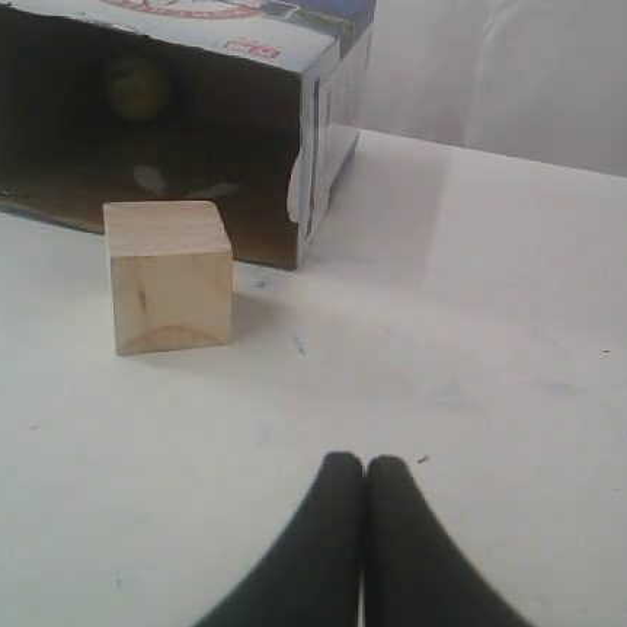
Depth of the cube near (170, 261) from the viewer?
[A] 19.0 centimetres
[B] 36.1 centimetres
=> B
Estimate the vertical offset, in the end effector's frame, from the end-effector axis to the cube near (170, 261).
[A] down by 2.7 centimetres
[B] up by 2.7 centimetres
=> A
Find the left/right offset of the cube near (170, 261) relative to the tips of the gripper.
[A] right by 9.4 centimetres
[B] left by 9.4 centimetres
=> B
